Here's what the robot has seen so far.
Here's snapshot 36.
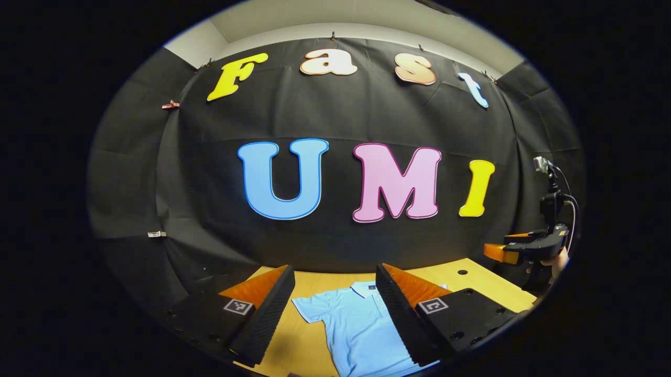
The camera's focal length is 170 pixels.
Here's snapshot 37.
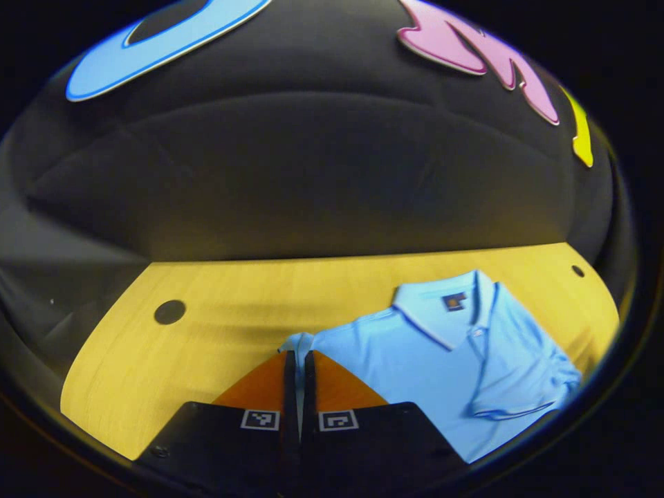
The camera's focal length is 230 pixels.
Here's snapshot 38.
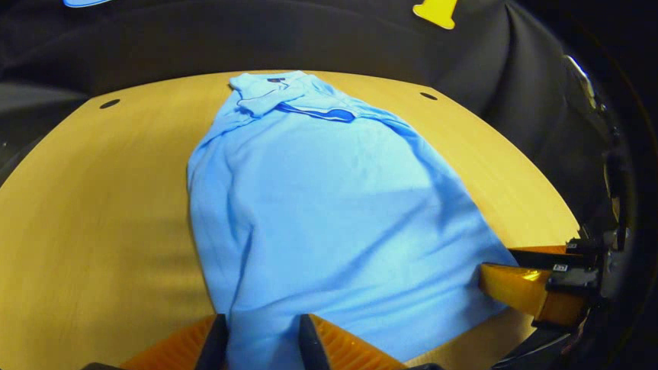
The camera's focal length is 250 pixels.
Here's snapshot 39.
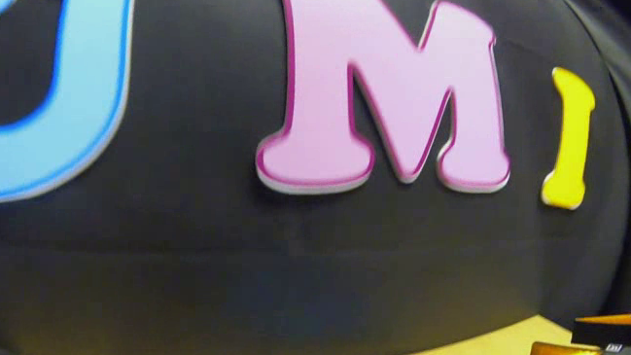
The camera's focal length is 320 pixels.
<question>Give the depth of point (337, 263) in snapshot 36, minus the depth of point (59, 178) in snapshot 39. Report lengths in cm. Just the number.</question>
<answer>45.5</answer>
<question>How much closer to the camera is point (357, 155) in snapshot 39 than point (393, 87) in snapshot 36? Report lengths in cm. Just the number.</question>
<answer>23.8</answer>
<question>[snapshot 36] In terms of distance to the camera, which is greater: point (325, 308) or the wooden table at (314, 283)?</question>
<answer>wooden table at (314, 283)</answer>
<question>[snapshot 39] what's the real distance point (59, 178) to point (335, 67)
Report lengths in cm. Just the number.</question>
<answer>27.2</answer>
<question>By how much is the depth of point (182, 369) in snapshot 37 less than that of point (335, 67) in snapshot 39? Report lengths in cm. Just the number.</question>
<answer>12.9</answer>
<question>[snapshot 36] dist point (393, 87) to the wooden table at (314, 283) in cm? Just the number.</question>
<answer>96.2</answer>
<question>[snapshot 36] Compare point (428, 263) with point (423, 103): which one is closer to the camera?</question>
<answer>point (423, 103)</answer>
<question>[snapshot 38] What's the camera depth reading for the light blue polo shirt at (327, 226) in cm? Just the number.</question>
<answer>19.2</answer>
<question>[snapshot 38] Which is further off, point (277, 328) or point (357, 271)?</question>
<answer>point (357, 271)</answer>
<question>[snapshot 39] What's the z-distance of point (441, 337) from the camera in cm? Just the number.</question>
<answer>41.2</answer>
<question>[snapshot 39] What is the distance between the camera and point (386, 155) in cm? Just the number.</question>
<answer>30.6</answer>
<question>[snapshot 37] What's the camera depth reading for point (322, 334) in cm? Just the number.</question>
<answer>22.0</answer>
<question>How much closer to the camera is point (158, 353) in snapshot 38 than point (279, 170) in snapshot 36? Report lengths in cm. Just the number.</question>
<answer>48.6</answer>
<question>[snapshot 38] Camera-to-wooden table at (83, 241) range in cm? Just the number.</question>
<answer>12.8</answer>
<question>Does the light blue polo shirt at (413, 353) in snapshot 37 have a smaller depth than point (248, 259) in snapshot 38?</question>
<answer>no</answer>
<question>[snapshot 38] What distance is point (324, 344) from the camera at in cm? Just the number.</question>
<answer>9.6</answer>
